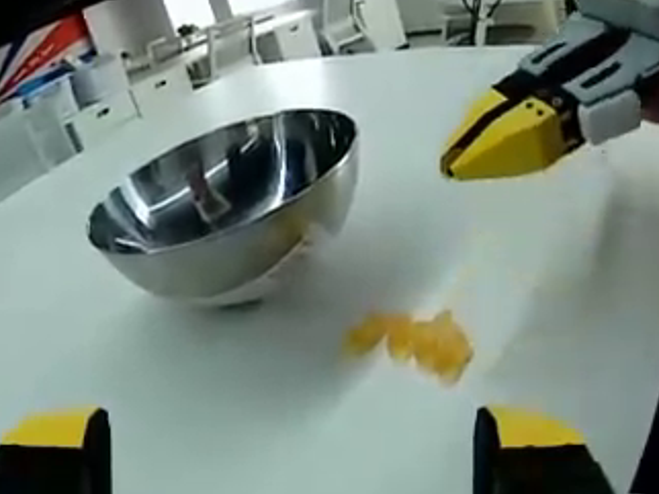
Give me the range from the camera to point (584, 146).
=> 34.7 cm
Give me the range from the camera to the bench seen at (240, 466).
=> 19.4 cm
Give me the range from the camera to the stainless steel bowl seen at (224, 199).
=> 33.6 cm
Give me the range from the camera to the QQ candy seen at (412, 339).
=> 23.5 cm
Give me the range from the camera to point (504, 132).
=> 17.8 cm
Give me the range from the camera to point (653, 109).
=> 20.2 cm
